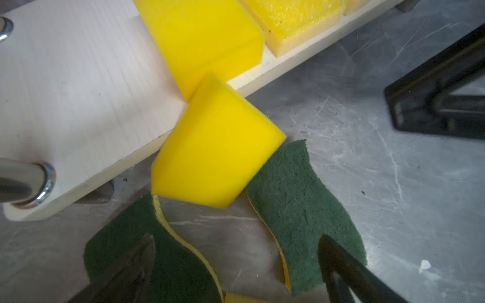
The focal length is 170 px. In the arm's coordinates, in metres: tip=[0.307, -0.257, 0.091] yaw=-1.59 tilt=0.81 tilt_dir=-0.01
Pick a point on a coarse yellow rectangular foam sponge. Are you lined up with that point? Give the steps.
Coarse yellow rectangular foam sponge: pixel (292, 21)
Spot straight below the gripper: (236, 232)
Offset right in the picture ≈ 0.045 m
Offset up in the picture ≈ 0.147 m
Picture right, in the arm's axes = (cos(yaw), sin(yaw)) = (cos(-1.59), sin(-1.59)) = (-0.019, -1.000)
Picture up, in the arm's axes = (-sin(yaw), cos(yaw)) = (1.000, -0.019)
Move = offset right × picture right + offset up × picture up = 0.045 × (-0.019, -1.000) + 0.147 × (1.000, -0.019) = (0.146, -0.048) m
Target = tip + move = (0.307, -0.257) + (0.146, -0.048) = (0.453, -0.305) m
Distance to move = √(0.146² + (-0.048)²) = 0.154 m
Lined up (within 0.02 m)? 0.154 ≥ 0.02, so no
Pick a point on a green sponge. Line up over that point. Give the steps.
Green sponge: pixel (298, 208)
Spot straight below the gripper: (236, 232)
Offset right in the picture ≈ 0.056 m
Offset up in the picture ≈ 0.019 m
Picture right, in the arm's axes = (cos(yaw), sin(yaw)) = (cos(-1.59), sin(-1.59)) = (-0.019, -1.000)
Picture up, in the arm's axes = (-sin(yaw), cos(yaw)) = (1.000, -0.019)
Move = offset right × picture right + offset up × picture up = 0.056 × (-0.019, -1.000) + 0.019 × (1.000, -0.019) = (0.018, -0.056) m
Target = tip + move = (0.307, -0.257) + (0.018, -0.056) = (0.325, -0.313) m
Distance to move = √(0.018² + (-0.056)²) = 0.059 m
Already lined up (within 0.02 m)? 0.059 ≥ 0.02, so no
